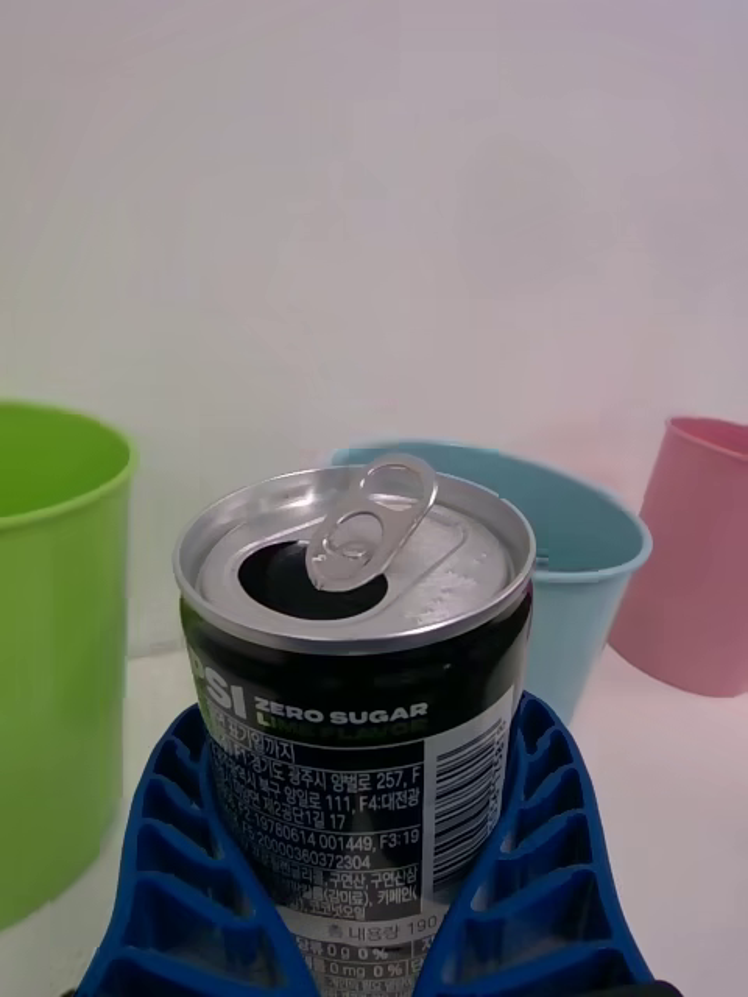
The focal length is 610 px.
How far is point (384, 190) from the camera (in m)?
0.438
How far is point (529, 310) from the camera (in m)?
0.548
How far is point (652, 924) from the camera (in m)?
0.352
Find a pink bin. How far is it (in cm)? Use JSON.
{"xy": [695, 561], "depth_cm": 52.6}
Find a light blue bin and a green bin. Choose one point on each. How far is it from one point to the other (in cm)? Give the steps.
Light blue bin: at (602, 577), depth ≈ 25.7 cm
Green bin: at (55, 655), depth ≈ 26.3 cm
Gap in the image plane ≈ 23.6 cm
Depth gap = 26.3 - 25.7 = 0.6 cm
Straight-line distance = √(gap in the image plane² + depth gap²) = √(23.6² + 0.6²) = 23.6 cm
